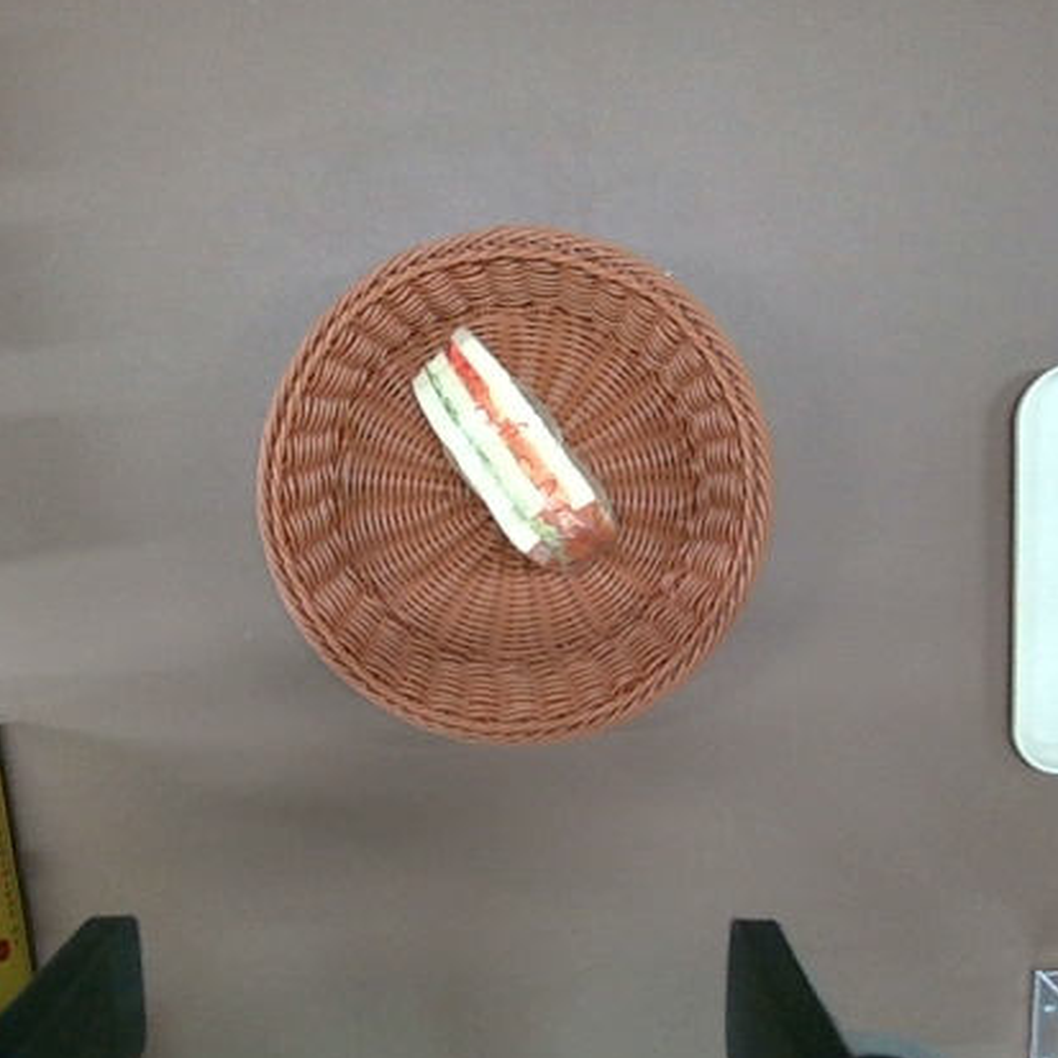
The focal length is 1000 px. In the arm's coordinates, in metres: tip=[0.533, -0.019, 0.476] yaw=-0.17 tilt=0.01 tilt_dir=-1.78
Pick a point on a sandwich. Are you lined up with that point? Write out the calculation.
Sandwich: at (511, 447)
Where the gripper would land: (493, 569)
Error right in the image ≈ 0.012 m
Error up in the image ≈ 0.075 m
Image right, in the arm's axes = (cos(yaw), sin(yaw)) = (cos(-0.17), sin(-0.17)) = (0.986, -0.169)
Image up, in the arm's axes = (-sin(yaw), cos(yaw)) = (0.169, 0.986)
Move = error right · image right + error up · image up = 0.012 · (0.986, -0.169) + 0.075 · (0.169, 0.986) = (0.025, 0.072) m
Target = tip + move = (0.533, -0.019) + (0.025, 0.072) = (0.558, 0.053) m
Length of the move = √(0.025² + 0.072²) = 0.076 m
Lined up (within 0.02 m)? 0.076 ≥ 0.02, so no
